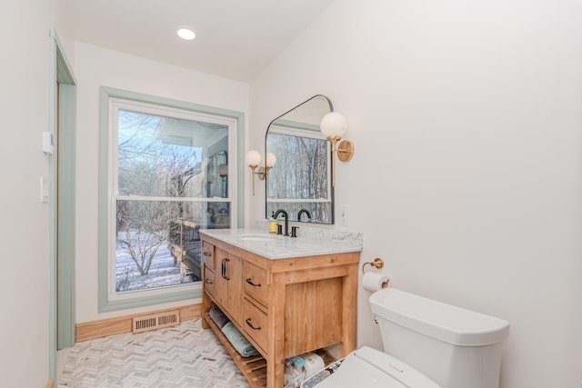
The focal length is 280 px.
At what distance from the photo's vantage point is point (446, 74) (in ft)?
4.05

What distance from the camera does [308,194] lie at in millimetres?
2090

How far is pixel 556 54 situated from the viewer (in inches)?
36.3

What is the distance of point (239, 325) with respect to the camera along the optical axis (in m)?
1.77

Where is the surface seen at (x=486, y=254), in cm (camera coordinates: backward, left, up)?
(-108, -74, -23)

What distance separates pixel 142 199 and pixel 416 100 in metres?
2.42

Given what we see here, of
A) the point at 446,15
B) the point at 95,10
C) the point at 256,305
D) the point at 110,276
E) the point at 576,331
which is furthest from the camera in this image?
the point at 110,276

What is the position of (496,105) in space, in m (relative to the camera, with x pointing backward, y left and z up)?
(-1.06, -0.77, 0.33)

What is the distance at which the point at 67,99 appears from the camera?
7.52 feet

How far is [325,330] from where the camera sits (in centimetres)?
162

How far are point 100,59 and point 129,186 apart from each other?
112 centimetres

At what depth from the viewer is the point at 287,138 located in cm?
237

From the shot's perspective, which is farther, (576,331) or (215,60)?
(215,60)

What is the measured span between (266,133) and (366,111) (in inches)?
50.8

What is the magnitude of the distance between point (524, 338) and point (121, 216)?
286 cm

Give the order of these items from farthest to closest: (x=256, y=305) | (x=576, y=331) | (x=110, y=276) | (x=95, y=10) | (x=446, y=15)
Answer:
(x=110, y=276)
(x=95, y=10)
(x=256, y=305)
(x=446, y=15)
(x=576, y=331)

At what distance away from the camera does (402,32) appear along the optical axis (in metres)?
1.44

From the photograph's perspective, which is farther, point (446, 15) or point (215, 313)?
point (215, 313)

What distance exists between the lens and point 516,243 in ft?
3.27

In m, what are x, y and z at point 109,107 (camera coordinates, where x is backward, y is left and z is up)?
(-2.53, 1.62, 0.77)

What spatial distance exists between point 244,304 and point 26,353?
984 millimetres

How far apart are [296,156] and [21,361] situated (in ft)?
6.09

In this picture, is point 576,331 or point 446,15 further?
point 446,15
